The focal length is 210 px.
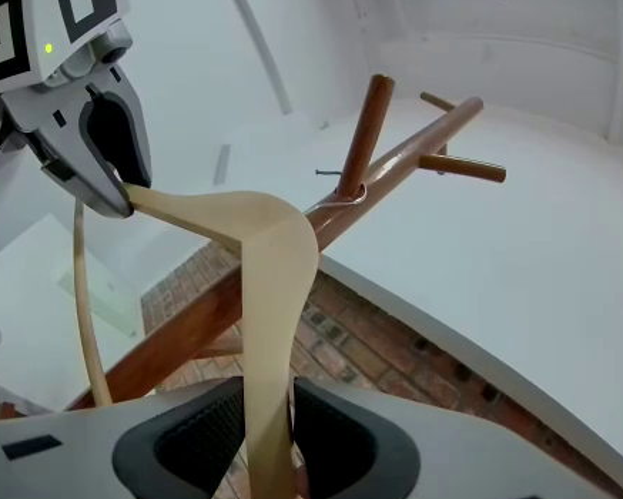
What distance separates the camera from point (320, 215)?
161 mm

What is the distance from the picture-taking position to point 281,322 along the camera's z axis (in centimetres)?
10.3

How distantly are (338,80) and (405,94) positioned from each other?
1.856 feet

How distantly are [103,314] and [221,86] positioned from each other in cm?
118.4

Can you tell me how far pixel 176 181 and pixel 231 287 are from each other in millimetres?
1138

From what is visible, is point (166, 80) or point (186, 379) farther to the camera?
point (166, 80)

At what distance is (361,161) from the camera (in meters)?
0.151

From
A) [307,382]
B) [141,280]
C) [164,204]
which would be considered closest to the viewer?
[307,382]

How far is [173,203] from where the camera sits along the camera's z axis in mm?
130

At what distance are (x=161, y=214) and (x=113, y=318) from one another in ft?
2.504

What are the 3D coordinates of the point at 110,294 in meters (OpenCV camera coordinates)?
(-0.725, 0.152, 0.570)

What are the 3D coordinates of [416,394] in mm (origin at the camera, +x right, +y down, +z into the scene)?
(234, 298, 385)

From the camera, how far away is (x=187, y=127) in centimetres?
91.2

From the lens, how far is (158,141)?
2.784 ft

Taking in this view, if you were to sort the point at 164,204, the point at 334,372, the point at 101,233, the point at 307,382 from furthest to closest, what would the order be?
the point at 101,233, the point at 334,372, the point at 164,204, the point at 307,382

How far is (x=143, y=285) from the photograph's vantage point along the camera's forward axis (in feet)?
3.037

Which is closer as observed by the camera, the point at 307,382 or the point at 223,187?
the point at 307,382

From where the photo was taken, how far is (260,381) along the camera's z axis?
0.088 metres

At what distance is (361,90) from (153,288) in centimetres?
193.6

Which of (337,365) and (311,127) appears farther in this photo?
(311,127)

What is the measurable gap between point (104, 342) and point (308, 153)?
1250mm

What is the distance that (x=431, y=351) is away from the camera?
44.2 cm

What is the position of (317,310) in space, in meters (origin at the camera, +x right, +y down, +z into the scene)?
(0.019, 0.174, 0.607)
